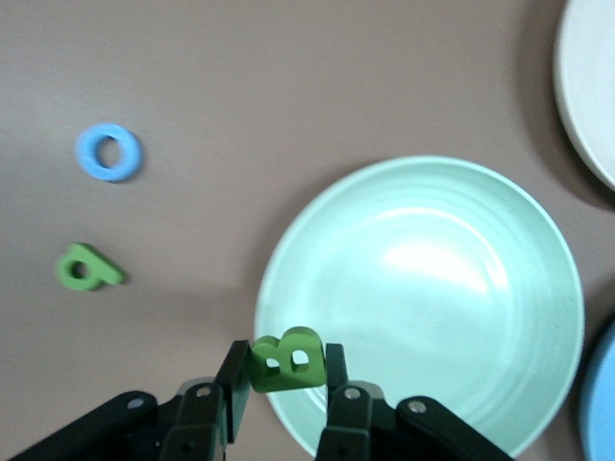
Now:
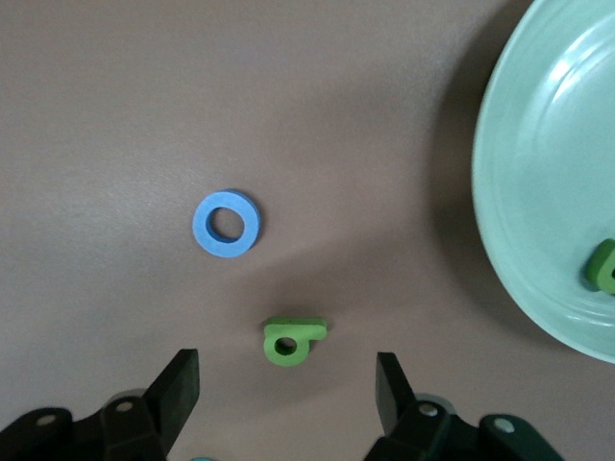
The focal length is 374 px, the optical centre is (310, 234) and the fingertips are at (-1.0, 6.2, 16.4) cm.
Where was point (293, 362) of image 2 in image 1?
[73, 286]
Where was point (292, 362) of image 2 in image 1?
[72, 286]
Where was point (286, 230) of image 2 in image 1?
[149, 189]
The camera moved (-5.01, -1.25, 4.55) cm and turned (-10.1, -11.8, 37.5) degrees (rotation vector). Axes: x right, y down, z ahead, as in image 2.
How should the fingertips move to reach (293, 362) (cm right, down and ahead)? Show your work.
In image 1: (73, 286)
Lens distortion: small
With the camera's turn undone = (73, 286) rotated by (10.1, 11.8, -37.5) degrees = (221, 317)
Disparity in x = 221 - 293 = -72 px
Pixels from centre = 221 - 310 = -89 px
Depth = (focal length * move right - pixels from centre * move ahead) / disparity = (374 * (-5.01) - (-89) * 4.55) / (-72) = (-1873.74 - (-404.95)) / (-72) = -1468.79 / (-72) = 20.4 cm
Right of the camera = (x - centre x) * depth / focal length = (293 - 310) * 20.4 / 374 = -0.9 cm
Down from the camera = (y - centre y) * depth / focal length = (362 - 234) * 20.4 / 374 = 7.0 cm
Offset = (right, down, depth) - fingertips = (-0.9, 7.0, 20.4) - (-1.0, 6.2, 16.4) = (0.1, 0.8, 4.0) cm
Is that point where the fingertips would close? no
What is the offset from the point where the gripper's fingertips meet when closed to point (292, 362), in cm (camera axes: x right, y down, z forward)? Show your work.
In image 1: (72, 286)
Lens distortion: small
With the camera's turn undone = (72, 286) rotated by (10.1, 11.8, -37.5) degrees = (220, 318)
Disparity in x = 220 - 292 = -72 px
Pixels from centre = 220 - 310 = -90 px
Depth = (focal length * move right - pixels from centre * move ahead) / disparity = (374 * (-5.01) - (-90) * 4.55) / (-72) = (-1873.74 - (-409.5)) / (-72) = -1464.24 / (-72) = 20.3 cm
Right of the camera = (x - centre x) * depth / focal length = (292 - 310) * 20.3 / 374 = -1.0 cm
Down from the camera = (y - centre y) * depth / focal length = (362 - 234) * 20.3 / 374 = 6.9 cm
Offset = (right, down, depth) - fingertips = (-1.0, 6.9, 20.3) - (-1.0, 6.2, 16.4) = (0.0, 0.7, 3.9) cm
Is that point where the fingertips would close? no
